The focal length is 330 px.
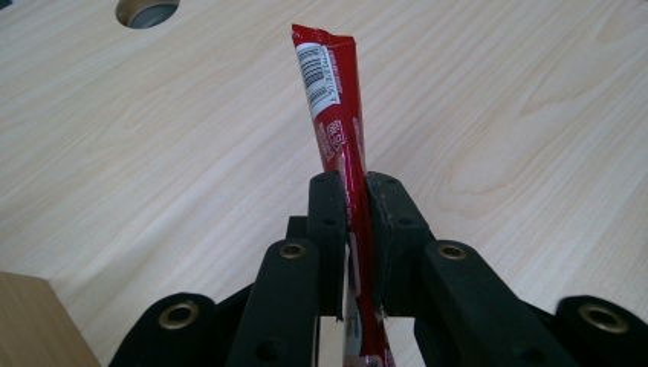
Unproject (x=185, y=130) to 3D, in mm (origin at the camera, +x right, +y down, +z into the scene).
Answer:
(-87, -33, 208)

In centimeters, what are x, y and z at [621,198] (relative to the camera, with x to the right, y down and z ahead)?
(16.3, 0.8, 18.1)

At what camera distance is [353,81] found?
11.9 centimetres

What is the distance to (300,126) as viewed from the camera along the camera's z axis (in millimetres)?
206

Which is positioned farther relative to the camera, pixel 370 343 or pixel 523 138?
pixel 523 138

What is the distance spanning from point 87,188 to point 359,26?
208 mm

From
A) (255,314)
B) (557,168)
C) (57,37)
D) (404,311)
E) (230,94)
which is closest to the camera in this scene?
(255,314)

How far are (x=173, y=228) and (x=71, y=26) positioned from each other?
0.646 ft

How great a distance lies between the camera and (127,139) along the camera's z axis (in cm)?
20.8

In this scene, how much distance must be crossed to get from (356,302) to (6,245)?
0.207m

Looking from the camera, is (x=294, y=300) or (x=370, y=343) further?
(x=370, y=343)

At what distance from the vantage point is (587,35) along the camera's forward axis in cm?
23.0

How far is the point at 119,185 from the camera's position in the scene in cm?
19.5

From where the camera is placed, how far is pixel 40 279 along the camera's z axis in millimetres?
170

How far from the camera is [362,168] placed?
0.353ft

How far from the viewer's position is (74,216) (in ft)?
0.617

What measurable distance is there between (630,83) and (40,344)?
350mm

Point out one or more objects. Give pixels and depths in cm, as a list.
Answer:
- red sachet (333, 107): 11.1 cm
